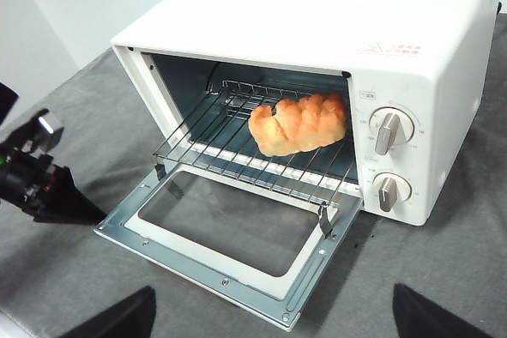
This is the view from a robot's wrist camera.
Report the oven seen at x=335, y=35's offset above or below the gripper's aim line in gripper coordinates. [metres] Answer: Go 0.087 m up.
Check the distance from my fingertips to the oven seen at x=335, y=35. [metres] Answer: I'd put it at 0.272 m.
